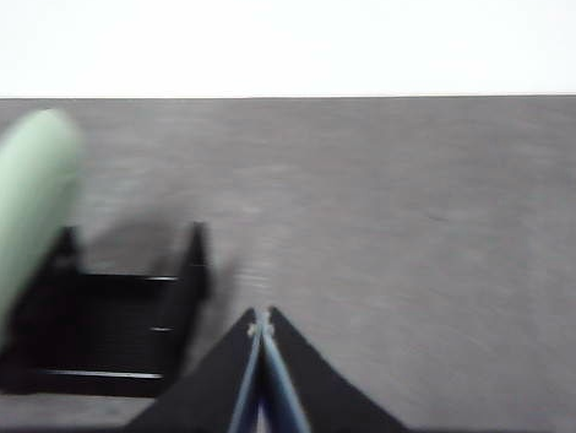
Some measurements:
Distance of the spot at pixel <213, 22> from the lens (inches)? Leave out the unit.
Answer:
29.7
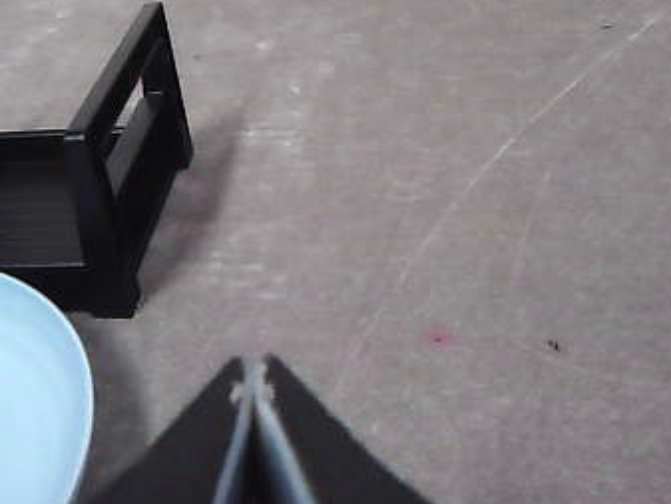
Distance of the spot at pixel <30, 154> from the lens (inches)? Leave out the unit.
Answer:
16.2
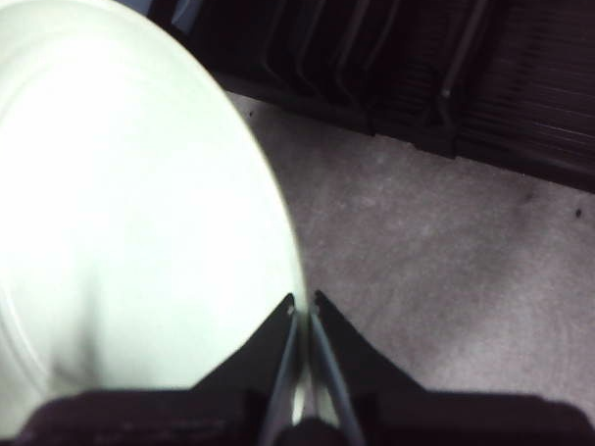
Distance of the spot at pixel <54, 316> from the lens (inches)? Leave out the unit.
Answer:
8.0
